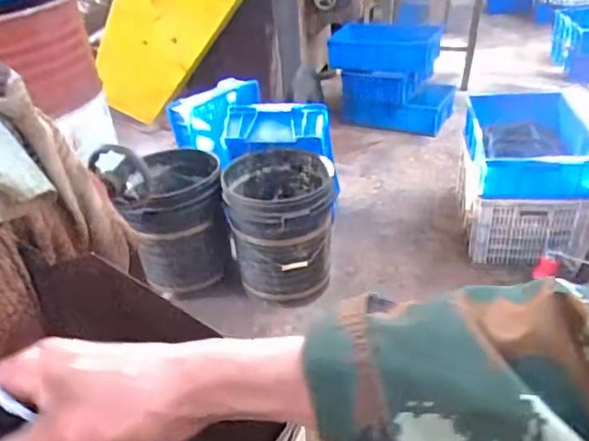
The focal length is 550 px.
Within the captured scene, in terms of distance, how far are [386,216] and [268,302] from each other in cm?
66.4

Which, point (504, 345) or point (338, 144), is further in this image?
point (338, 144)

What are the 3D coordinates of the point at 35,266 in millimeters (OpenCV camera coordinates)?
(-269, 48, 566)

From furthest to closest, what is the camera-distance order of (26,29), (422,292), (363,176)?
(363,176)
(422,292)
(26,29)

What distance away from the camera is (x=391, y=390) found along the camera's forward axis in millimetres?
268

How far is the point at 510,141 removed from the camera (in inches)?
85.99

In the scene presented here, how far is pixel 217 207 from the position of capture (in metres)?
1.856

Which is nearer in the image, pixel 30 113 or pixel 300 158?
pixel 30 113

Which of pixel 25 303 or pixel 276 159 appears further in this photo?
pixel 276 159

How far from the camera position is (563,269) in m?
1.789

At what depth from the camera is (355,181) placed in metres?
2.761

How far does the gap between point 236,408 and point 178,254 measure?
5.442 feet

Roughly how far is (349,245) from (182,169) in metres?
0.735

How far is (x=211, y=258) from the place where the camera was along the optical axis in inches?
76.06

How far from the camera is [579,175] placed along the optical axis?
177.3cm

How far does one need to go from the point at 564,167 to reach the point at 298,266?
0.901 metres

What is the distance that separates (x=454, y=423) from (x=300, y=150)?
1746 millimetres

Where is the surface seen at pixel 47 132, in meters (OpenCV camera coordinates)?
(-0.276, -0.099, 0.610)

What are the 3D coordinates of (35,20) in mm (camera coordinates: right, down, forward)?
(-795, -615, 1671)

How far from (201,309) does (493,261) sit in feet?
3.505

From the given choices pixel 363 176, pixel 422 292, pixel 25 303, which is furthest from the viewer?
pixel 363 176

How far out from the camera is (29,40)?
1714 mm

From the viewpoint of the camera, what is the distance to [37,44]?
1743 mm
